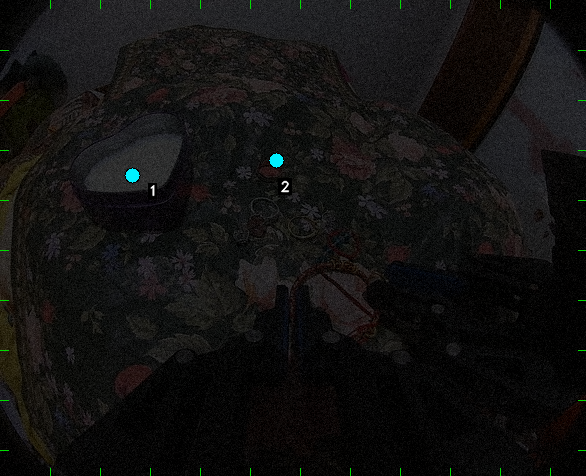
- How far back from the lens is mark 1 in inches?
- 4.7 inches.
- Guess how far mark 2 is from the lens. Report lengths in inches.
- 7.5 inches.
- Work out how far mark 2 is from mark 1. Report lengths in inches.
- 4.8 inches.
